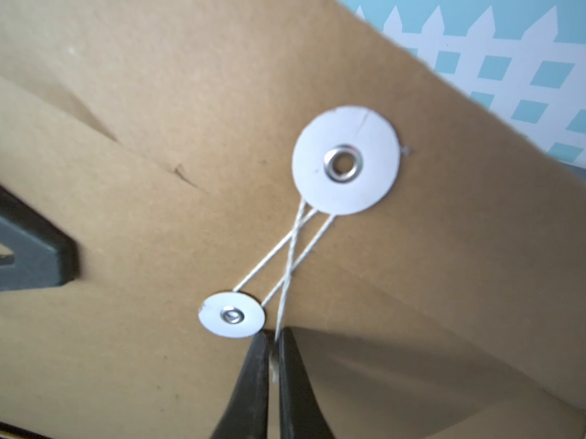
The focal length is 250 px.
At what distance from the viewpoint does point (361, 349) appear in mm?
92

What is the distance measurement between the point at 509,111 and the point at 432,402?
0.447 meters

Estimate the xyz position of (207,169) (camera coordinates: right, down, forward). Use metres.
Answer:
(-0.022, -0.012, 0.062)

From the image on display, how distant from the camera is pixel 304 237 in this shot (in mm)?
73

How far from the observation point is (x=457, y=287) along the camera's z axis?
79mm

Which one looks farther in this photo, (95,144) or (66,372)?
(66,372)

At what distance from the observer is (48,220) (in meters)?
0.069

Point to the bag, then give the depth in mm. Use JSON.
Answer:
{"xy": [154, 228], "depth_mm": 71}

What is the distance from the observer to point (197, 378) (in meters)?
0.108

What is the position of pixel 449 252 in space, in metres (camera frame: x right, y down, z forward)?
(0.042, 0.008, 0.070)

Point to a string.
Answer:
(285, 289)

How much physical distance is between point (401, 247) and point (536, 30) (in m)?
0.427

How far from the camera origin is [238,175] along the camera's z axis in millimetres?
63

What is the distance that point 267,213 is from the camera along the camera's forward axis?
0.069 m

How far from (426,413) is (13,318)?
0.596ft

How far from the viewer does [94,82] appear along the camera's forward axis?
0.169ft

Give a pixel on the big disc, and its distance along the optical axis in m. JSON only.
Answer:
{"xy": [346, 159], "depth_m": 0.060}

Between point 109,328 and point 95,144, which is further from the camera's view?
point 109,328

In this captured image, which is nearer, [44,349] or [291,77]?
[291,77]

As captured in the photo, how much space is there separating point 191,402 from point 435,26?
0.505 meters
